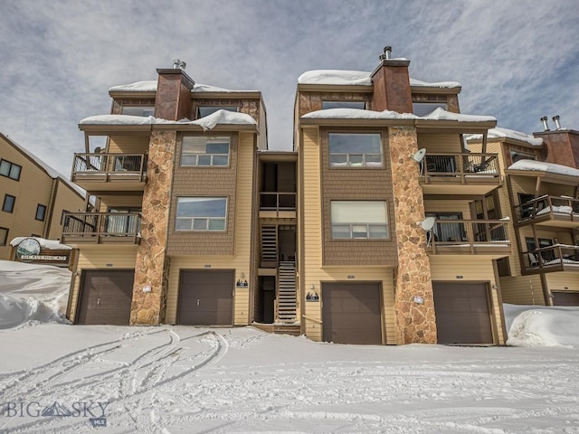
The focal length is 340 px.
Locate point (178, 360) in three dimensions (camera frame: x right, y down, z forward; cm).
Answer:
(-261, 337, 810)

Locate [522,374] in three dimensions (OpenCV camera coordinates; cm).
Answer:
(480, 325, 710)

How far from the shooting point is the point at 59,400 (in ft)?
16.3

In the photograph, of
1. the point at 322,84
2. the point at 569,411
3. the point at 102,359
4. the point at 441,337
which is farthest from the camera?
the point at 322,84

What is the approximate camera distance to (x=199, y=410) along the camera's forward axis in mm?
4633

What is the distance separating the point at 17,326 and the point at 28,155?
22.7 metres

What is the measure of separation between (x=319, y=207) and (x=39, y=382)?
37.0 ft

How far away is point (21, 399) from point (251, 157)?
13.0 meters

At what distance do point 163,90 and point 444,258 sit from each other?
51.5 feet

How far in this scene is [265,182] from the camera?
20.0m

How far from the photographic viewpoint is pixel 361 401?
5109 millimetres

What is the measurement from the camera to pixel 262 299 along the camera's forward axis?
1881 cm

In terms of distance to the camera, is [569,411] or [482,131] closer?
[569,411]

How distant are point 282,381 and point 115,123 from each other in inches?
571

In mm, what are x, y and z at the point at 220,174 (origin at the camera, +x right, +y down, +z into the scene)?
(-3200, -1987, 15930)

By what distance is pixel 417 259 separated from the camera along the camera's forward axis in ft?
46.7

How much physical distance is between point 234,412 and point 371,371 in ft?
12.7

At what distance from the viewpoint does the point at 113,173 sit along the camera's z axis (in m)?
15.5

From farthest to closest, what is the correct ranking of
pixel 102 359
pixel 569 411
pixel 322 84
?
pixel 322 84 → pixel 102 359 → pixel 569 411

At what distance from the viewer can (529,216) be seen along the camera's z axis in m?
20.4

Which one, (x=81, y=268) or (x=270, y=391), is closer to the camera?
(x=270, y=391)

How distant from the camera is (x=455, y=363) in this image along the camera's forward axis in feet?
27.6

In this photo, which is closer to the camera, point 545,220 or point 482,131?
point 482,131
